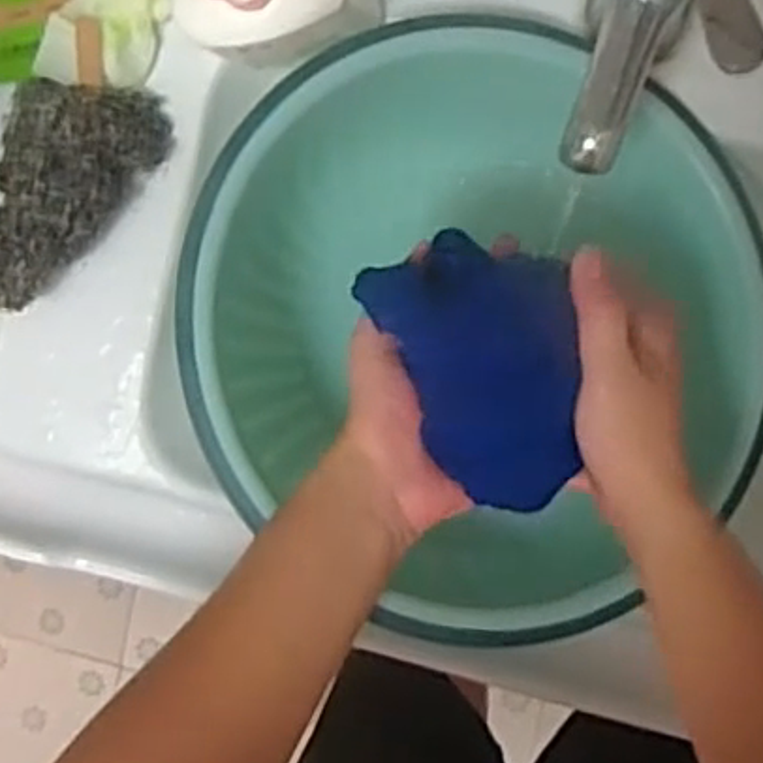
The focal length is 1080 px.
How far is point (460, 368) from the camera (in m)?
0.520
